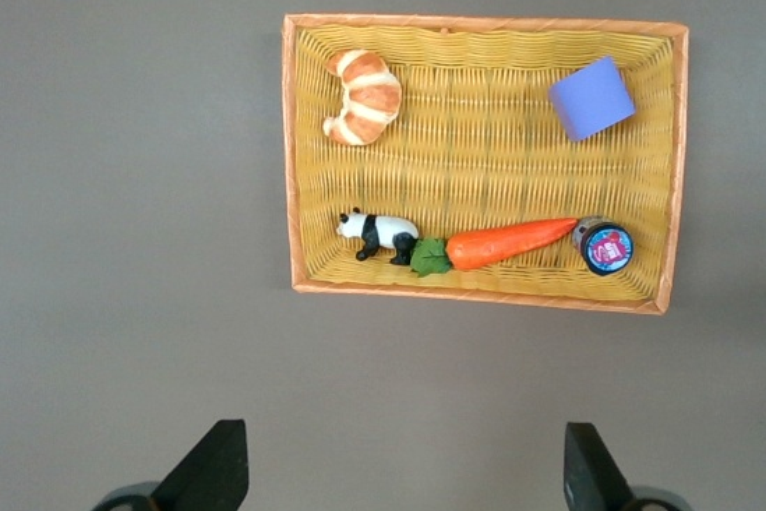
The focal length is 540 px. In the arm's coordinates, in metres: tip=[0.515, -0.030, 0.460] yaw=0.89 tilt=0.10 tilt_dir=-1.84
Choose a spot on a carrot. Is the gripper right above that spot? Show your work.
Carrot: at (470, 250)
Going straight down, the gripper lands at: (467, 256)
Gap right in the picture ≈ 0.004 m
Gap up in the picture ≈ 0.006 m
Picture right, in the arm's axes = (cos(yaw), sin(yaw)) = (cos(0.89), sin(0.89)) = (0.629, 0.777)
Picture up, in the arm's axes = (-sin(yaw), cos(yaw)) = (-0.777, 0.629)
Move = gap right × picture right + gap up × picture up = 0.004 × (0.629, 0.777) + 0.006 × (-0.777, 0.629) = (-0.002, 0.007) m
Target = tip + move = (0.515, -0.030) + (-0.002, 0.007) = (0.513, -0.023) m
Distance to move = √((-0.002)² + 0.007²) = 0.007 m
Lined up (within 0.02 m)? 0.007 < 0.02, so yes
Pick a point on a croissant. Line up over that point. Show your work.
Croissant: at (371, 98)
Going straight down, the gripper lands at: (467, 256)
Gap right in the picture ≈ -0.093 m
Gap up in the picture ≈ 0.168 m
Picture right, in the arm's axes = (cos(yaw), sin(yaw)) = (cos(0.89), sin(0.89)) = (0.629, 0.777)
Picture up, in the arm's axes = (-sin(yaw), cos(yaw)) = (-0.777, 0.629)
Move = gap right × picture right + gap up × picture up = -0.093 × (0.629, 0.777) + 0.168 × (-0.777, 0.629) = (-0.189, 0.033) m
Target = tip + move = (0.515, -0.030) + (-0.189, 0.033) = (0.326, 0.003) m
Distance to move = √((-0.189)² + 0.033²) = 0.192 m
Lined up already (within 0.02 m)? 0.192 ≥ 0.02, so no
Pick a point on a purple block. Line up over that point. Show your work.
Purple block: at (592, 101)
Going straight down, the gripper lands at: (467, 256)
Gap right in the picture ≈ 0.125 m
Gap up in the picture ≈ 0.155 m
Picture right, in the arm's axes = (cos(yaw), sin(yaw)) = (cos(0.89), sin(0.89)) = (0.629, 0.777)
Picture up, in the arm's axes = (-sin(yaw), cos(yaw)) = (-0.777, 0.629)
Move = gap right × picture right + gap up × picture up = 0.125 × (0.629, 0.777) + 0.155 × (-0.777, 0.629) = (-0.042, 0.195) m
Target = tip + move = (0.515, -0.030) + (-0.042, 0.195) = (0.473, 0.165) m
Distance to move = √((-0.042)² + 0.195²) = 0.199 m
Lined up already (within 0.02 m)? 0.199 ≥ 0.02, so no
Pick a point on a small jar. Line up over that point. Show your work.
Small jar: at (604, 243)
Going straight down, the gripper lands at: (467, 256)
Gap right in the picture ≈ 0.135 m
Gap up in the picture ≈ 0.019 m
Picture right, in the arm's axes = (cos(yaw), sin(yaw)) = (cos(0.89), sin(0.89)) = (0.629, 0.777)
Picture up, in the arm's axes = (-sin(yaw), cos(yaw)) = (-0.777, 0.629)
Move = gap right × picture right + gap up × picture up = 0.135 × (0.629, 0.777) + 0.019 × (-0.777, 0.629) = (0.070, 0.117) m
Target = tip + move = (0.515, -0.030) + (0.070, 0.117) = (0.585, 0.087) m
Distance to move = √(0.070² + 0.117²) = 0.136 m
Lined up already (within 0.02 m)? 0.136 ≥ 0.02, so no
